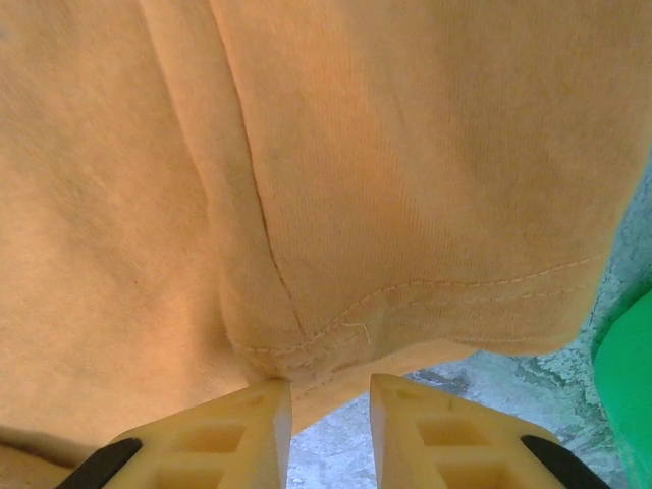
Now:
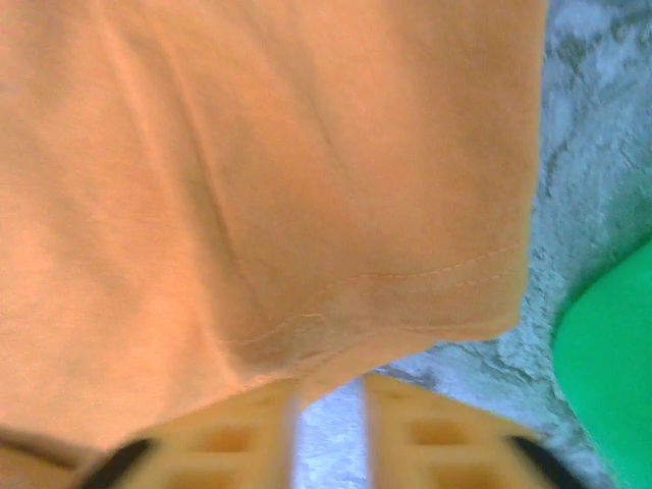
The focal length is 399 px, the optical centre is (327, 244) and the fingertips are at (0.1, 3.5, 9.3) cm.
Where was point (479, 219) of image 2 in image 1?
[565, 225]
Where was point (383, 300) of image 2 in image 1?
[435, 309]
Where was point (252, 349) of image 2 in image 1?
[283, 360]
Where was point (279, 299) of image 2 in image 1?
[319, 306]
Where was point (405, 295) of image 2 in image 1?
[462, 306]
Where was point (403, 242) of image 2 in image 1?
[471, 247]
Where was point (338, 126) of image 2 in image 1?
[417, 105]
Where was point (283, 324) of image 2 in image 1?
[321, 334]
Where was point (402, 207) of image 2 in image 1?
[476, 206]
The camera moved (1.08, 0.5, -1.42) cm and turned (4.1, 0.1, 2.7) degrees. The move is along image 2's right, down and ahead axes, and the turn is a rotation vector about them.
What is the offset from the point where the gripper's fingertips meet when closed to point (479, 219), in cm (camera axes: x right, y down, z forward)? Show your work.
Match in image 1: (565, 225)
Lens distortion: small
Corrected for the turn = (565, 225) rotated by (-4.1, -0.1, -2.7) degrees = (563, 242)
Shift in x = 563 - 479 = 84 px
Pixels from centre = 563 - 327 = 236 px
Depth = (focal length * move right - pixels from centre * move ahead) / shift = (399 * 1.08 - 236 * (-1.42)) / 84 = (430.92 - (-335.12)) / 84 = 766.04 / 84 = 9.1 cm
Right of the camera = (x - centre x) * depth / focal length = (479 - 327) * 9.1 / 399 = 3.5 cm
Down from the camera = (y - centre y) * depth / focal length = (219 - 244) * 9.1 / 399 = -0.6 cm
Offset = (right, down, depth) - fingertips = (3.5, -0.6, 9.1) - (0.1, 3.5, 9.3) = (3.4, -4.1, -0.2) cm
Between the fingers? no
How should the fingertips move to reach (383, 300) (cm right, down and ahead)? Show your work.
Match in image 1: (435, 309)
Lens distortion: small
Corrected for the turn = (435, 309) rotated by (-4.1, -0.1, -2.7) degrees = (439, 333)
Shift in x = 439 - 383 = 56 px
Pixels from centre = 439 - 327 = 112 px
Depth = (focal length * move right - pixels from centre * move ahead) / shift = (399 * 1.08 - 112 * (-1.42)) / 56 = (430.92 - (-159.04)) / 56 = 589.96 / 56 = 10.5 cm
Right of the camera = (x - centre x) * depth / focal length = (383 - 327) * 10.5 / 399 = 1.5 cm
Down from the camera = (y - centre y) * depth / focal length = (300 - 244) * 10.5 / 399 = 1.5 cm
Offset = (right, down, depth) - fingertips = (1.5, 1.5, 10.5) - (0.1, 3.5, 9.3) = (1.4, -2.0, 1.2) cm
Between the fingers? no
